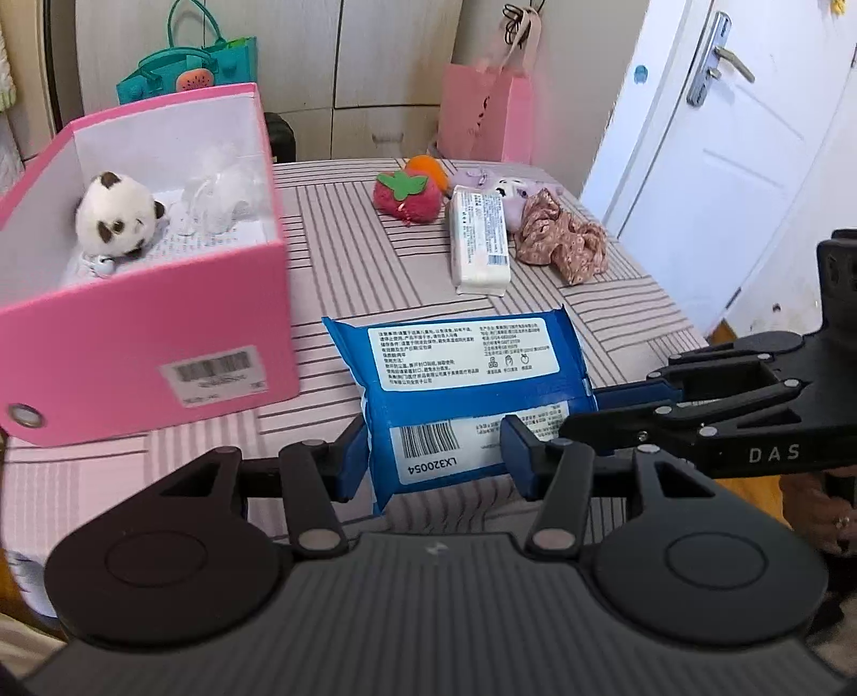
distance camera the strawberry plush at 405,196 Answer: Roughly 34.4 centimeters from the viewpoint.
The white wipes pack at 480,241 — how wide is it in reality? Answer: 4.7 centimeters wide.
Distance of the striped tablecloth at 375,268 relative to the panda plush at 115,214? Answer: About 21.9 centimeters.
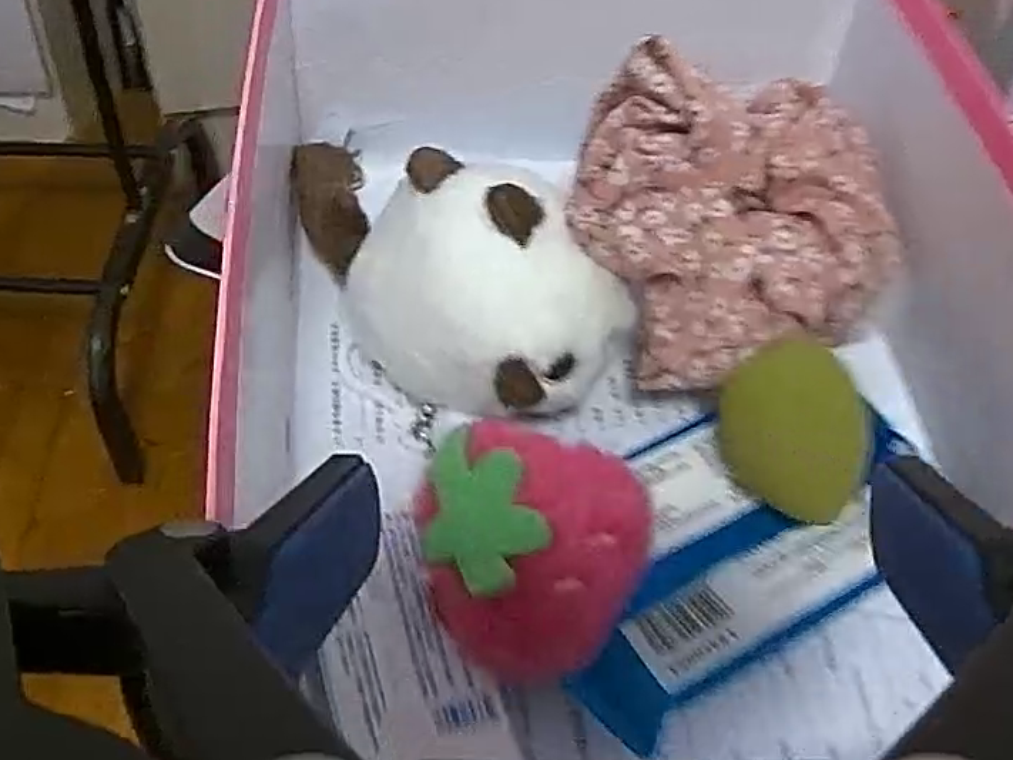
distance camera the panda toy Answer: Roughly 27.8 centimeters from the viewpoint.
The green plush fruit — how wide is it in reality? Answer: 4.3 centimeters wide.
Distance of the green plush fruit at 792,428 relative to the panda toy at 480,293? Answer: About 9.2 centimeters.
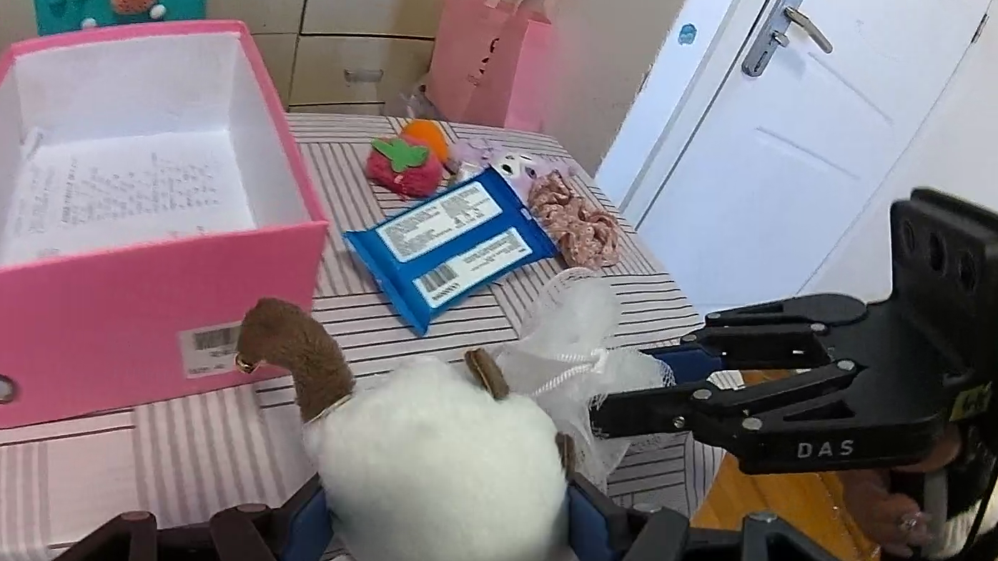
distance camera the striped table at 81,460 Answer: Roughly 22.4 centimeters from the viewpoint.
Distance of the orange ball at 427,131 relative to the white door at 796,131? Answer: About 81.4 centimeters.
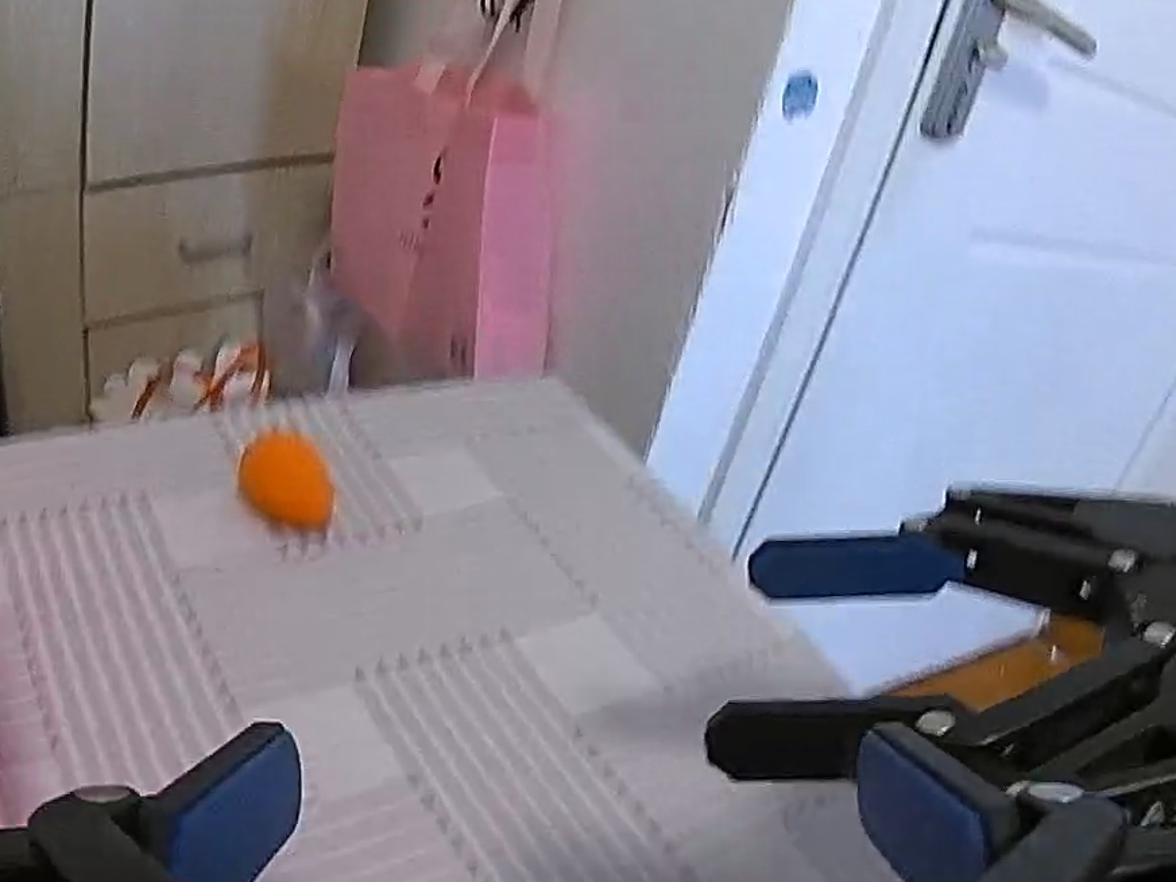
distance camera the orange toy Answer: Roughly 45.0 centimeters from the viewpoint.
